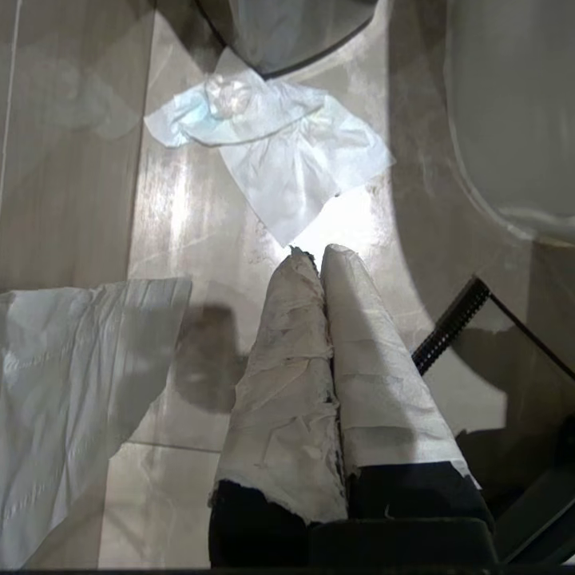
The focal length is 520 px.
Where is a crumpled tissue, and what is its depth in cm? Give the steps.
Location: (276, 152)
Endpoints: (203, 82), (337, 195)
Apparent size = √((337 - 203)² + (195 - 82)²) = 175 px
Actual size ≈ 19.9 cm
Depth = focal length · actual size / apparent size = 520 · 19.9 / 175 = 59.1 cm
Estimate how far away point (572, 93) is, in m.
0.382
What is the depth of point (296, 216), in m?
0.600
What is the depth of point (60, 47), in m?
0.378
